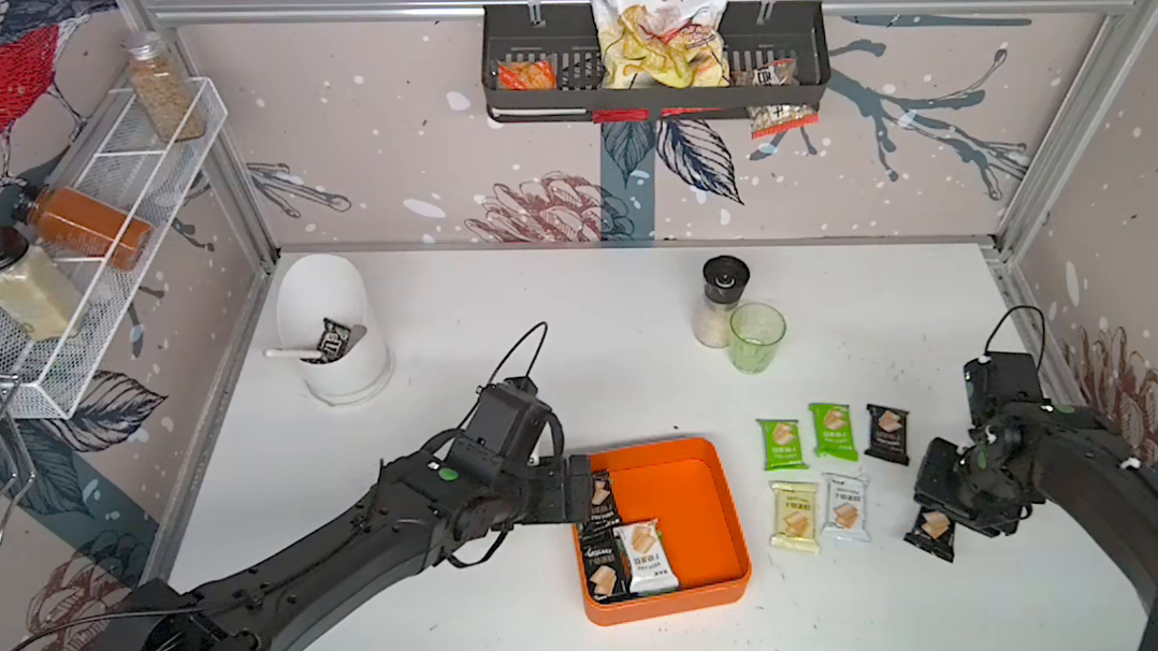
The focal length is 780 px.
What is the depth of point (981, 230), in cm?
126.4
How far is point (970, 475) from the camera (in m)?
0.753
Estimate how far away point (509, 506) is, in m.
0.712
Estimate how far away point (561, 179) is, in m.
1.202
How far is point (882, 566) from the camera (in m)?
0.908
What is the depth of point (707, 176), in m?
1.204
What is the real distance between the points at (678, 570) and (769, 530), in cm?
12.8
